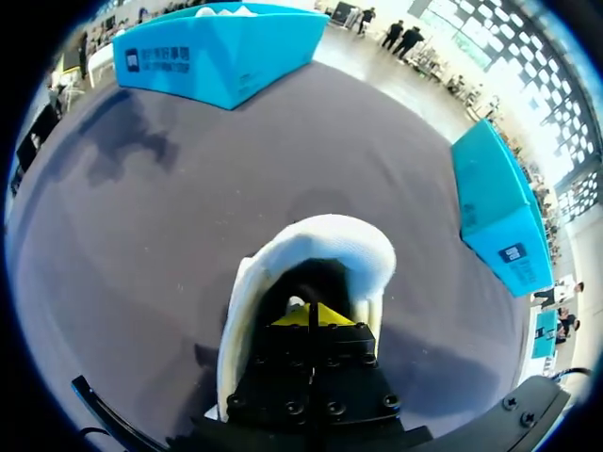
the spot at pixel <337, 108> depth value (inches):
11.3
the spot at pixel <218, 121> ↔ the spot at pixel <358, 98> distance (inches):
10.9
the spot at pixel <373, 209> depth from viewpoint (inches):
8.9
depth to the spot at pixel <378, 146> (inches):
11.0
